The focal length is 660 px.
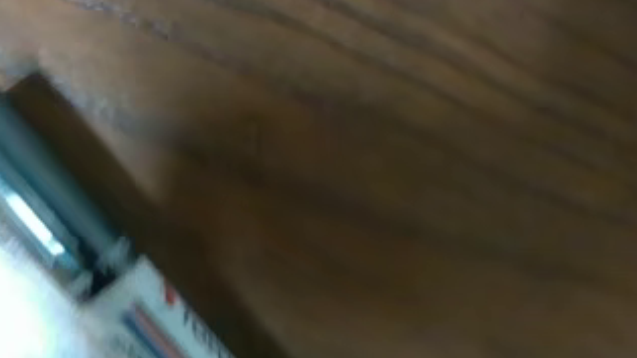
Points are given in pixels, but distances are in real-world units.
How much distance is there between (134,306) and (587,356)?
0.092 m

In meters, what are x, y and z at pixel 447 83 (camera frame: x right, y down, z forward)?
(0.024, -0.018, 0.126)

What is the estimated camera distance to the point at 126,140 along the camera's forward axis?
11.8 centimetres

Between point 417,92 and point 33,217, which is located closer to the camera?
point 33,217

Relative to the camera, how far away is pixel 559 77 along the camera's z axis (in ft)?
0.423

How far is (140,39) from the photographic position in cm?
11.6

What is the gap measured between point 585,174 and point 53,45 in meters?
0.103

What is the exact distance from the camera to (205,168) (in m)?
0.121

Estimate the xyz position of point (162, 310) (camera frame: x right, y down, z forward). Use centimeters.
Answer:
(-2.7, 2.3, 11.1)

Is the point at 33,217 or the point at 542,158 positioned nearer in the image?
the point at 33,217

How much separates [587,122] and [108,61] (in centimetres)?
9.1

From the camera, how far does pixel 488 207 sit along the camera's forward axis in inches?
5.12

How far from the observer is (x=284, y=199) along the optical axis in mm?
124

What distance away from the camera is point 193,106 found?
0.119 meters

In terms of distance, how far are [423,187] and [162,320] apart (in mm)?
55

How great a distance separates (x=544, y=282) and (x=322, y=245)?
0.149 ft

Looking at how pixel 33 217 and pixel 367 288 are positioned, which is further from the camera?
pixel 367 288

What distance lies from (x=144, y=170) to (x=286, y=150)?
2.6 centimetres

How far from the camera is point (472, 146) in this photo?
0.128m

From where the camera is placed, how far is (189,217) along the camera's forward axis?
121 mm

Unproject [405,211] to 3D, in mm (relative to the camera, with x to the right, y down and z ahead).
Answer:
(16, 6, 127)
